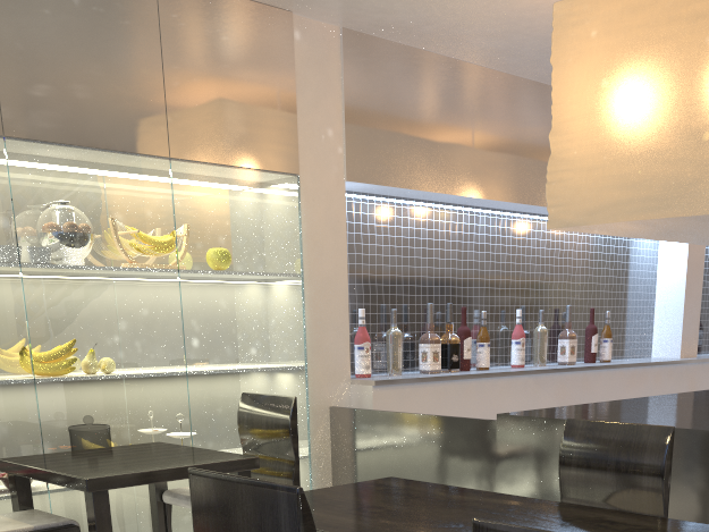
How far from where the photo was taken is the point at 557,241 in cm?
333

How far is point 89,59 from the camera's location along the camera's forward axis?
2.09m

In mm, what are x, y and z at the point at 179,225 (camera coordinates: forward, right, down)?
(2189, -371, -72)

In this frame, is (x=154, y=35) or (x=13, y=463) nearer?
(x=13, y=463)

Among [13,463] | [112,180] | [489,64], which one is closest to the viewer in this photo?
[13,463]

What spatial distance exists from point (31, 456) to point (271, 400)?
51cm

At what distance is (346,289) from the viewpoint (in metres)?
2.51

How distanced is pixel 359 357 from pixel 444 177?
1.80 feet

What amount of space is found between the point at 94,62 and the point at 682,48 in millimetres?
1109

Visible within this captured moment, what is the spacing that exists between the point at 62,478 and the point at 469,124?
164 cm

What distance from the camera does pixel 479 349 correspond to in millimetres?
2900

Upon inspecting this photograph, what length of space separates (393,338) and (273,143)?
1.96 ft

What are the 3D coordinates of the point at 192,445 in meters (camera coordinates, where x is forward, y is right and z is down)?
(2.16, -0.37, 0.39)

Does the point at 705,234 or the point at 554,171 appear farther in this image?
the point at 705,234

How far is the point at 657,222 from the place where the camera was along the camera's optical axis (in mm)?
2415

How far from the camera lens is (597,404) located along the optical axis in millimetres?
2244

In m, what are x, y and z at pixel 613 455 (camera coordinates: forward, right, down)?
(1.41, 0.39, 0.27)

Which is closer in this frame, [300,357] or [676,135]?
[676,135]

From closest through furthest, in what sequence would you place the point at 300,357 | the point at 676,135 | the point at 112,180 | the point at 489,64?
1. the point at 676,135
2. the point at 112,180
3. the point at 300,357
4. the point at 489,64

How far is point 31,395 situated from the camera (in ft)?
6.30

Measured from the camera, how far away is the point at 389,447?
2282mm

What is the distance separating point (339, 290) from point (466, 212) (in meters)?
0.68

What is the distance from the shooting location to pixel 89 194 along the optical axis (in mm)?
2055
